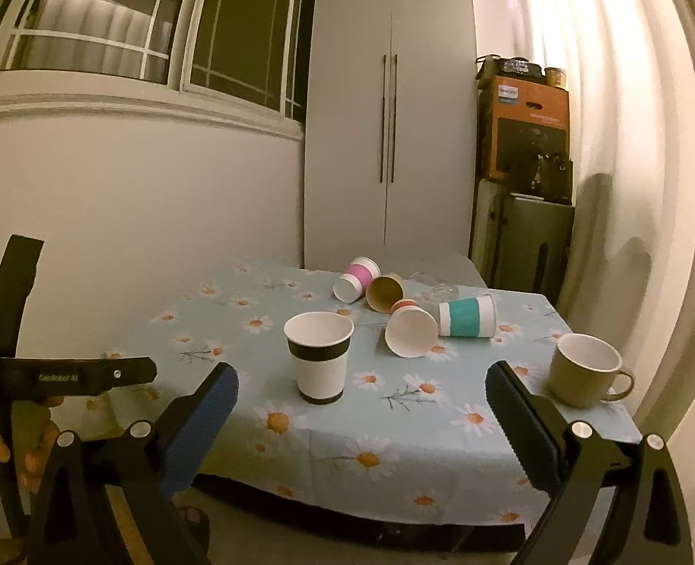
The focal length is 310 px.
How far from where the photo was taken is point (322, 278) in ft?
2.453

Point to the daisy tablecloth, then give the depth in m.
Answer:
[344, 430], 0.298 m

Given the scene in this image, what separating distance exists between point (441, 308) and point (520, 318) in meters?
0.204

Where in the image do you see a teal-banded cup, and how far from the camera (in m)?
[467,317], 0.451 m

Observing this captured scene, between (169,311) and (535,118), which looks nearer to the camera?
(169,311)

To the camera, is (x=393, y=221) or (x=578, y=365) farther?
(x=393, y=221)

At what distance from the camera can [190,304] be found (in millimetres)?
583

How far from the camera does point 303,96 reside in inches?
64.65

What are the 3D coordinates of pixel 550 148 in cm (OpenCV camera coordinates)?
(96.1, -64.1, 112.9)

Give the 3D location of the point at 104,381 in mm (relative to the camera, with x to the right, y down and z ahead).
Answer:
(-151, 60, 139)

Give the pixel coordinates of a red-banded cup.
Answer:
(410,329)

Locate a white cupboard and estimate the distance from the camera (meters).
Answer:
(389, 114), 1.552 meters

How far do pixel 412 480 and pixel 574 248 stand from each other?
1161 mm

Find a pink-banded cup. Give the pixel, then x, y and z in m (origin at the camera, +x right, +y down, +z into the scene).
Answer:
(356, 279), at (0.018, -0.005, 0.600)

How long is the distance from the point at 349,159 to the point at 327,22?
3.179 feet

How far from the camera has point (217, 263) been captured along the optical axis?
1162mm

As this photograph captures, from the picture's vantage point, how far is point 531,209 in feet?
3.521

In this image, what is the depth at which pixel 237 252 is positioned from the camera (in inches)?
51.19

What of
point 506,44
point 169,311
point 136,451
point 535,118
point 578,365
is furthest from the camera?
point 506,44

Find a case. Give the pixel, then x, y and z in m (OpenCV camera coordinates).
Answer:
(527,174), at (0.767, -0.465, 1.101)

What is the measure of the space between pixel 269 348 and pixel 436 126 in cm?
156.3

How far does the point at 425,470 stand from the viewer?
0.267 metres

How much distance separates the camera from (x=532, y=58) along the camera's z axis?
4.045 feet
